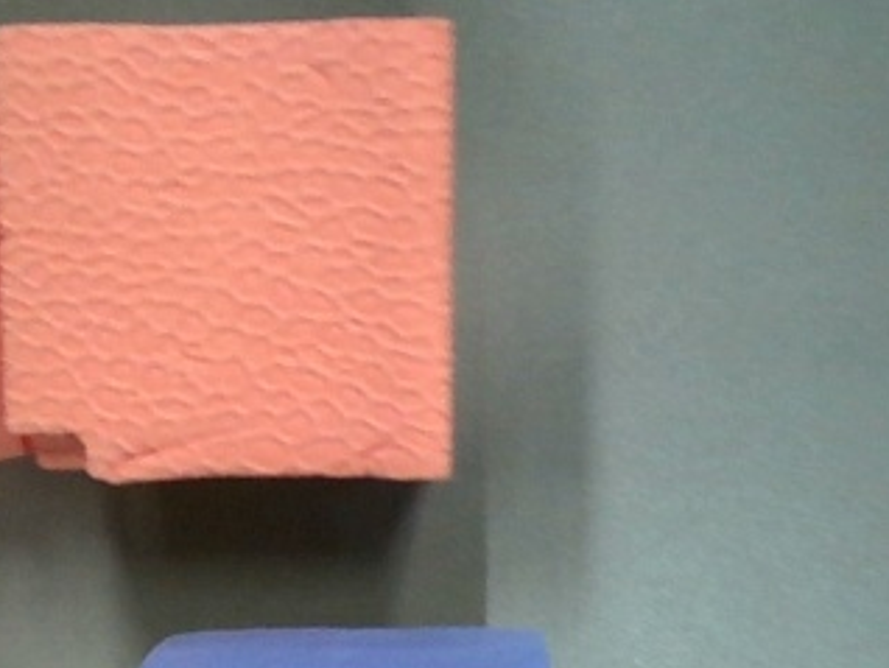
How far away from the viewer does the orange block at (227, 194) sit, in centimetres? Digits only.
13.8
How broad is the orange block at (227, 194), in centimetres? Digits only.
5.8
